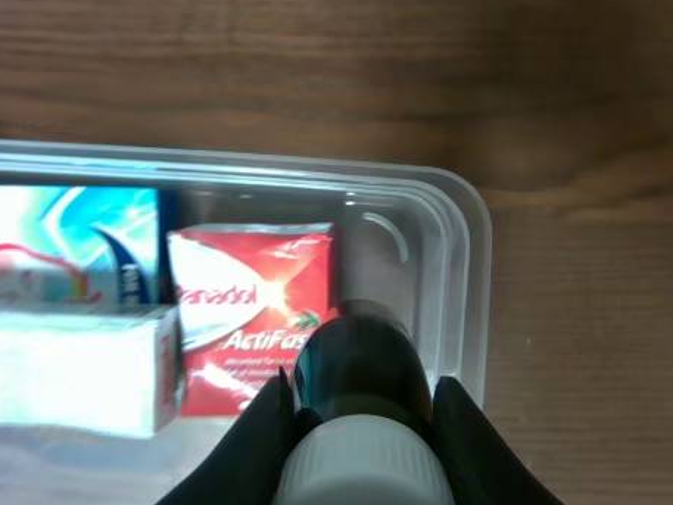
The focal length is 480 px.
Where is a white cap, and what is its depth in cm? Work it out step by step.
Location: (361, 464)
Edges: (287, 461), (438, 461)
Apparent size = 438 - 287 = 151 px
True size ≈ 2.2 cm
Depth = focal length × true size / apparent size = 480 × 2.2 / 151 = 7.0 cm
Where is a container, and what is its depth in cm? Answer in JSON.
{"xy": [407, 212], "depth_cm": 24.5}
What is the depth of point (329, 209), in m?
0.246
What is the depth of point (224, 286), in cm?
21.1
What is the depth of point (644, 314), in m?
0.244
